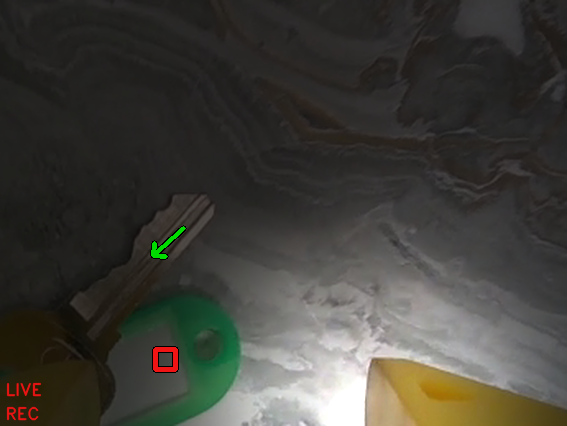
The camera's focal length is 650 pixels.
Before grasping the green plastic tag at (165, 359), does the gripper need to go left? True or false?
True
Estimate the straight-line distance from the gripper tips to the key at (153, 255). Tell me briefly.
My estimate: 3.1 centimetres.
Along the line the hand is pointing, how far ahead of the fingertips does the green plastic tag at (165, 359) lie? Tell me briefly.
2.0 centimetres or so.
